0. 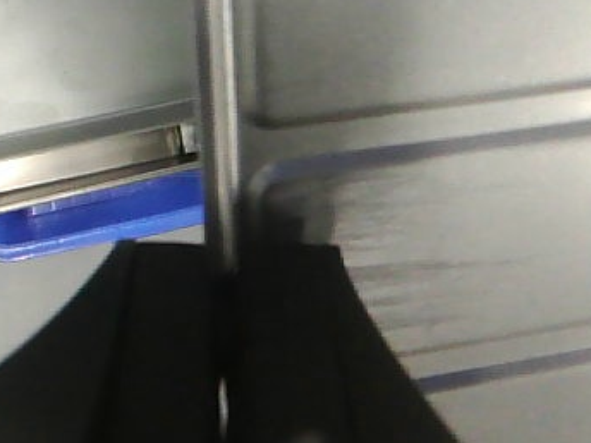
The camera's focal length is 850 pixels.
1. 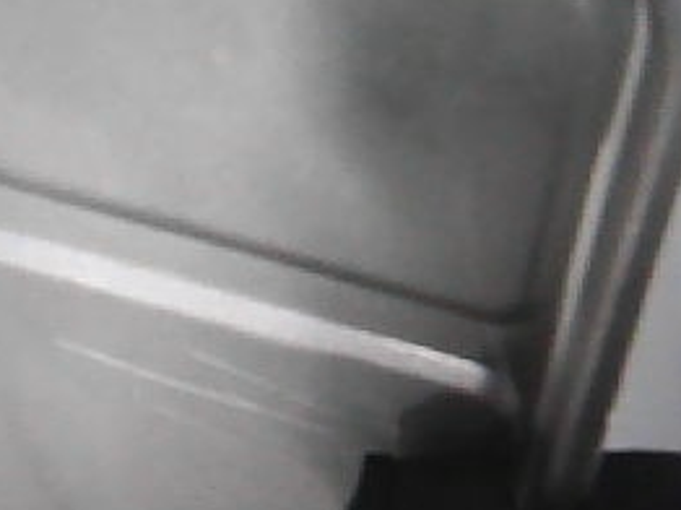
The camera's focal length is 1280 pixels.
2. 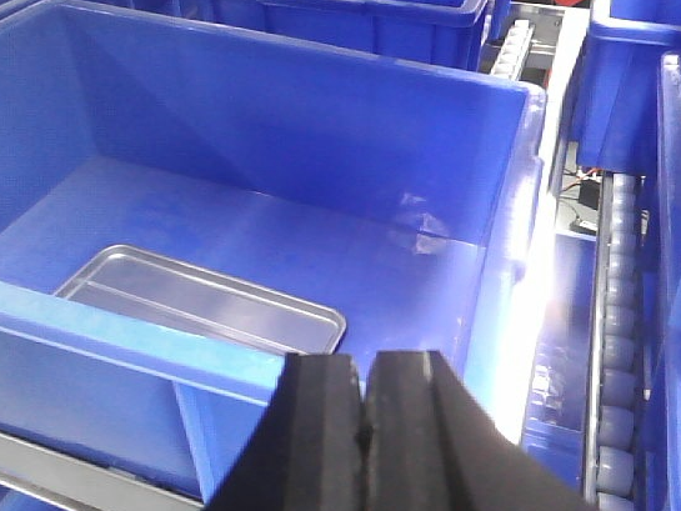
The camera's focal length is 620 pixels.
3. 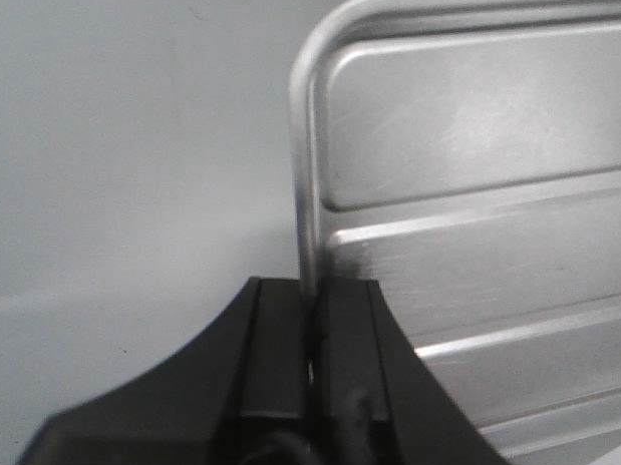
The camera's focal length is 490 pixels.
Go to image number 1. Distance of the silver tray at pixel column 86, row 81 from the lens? 4.8 in
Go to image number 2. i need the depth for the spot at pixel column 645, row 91 23.0 in
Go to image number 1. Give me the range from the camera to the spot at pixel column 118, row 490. 5.6 in
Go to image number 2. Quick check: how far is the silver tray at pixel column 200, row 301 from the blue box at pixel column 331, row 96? 8.3 in
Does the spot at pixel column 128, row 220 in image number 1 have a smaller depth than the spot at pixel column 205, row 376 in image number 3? nope
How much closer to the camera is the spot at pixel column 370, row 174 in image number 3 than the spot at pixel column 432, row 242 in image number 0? 0.9 in
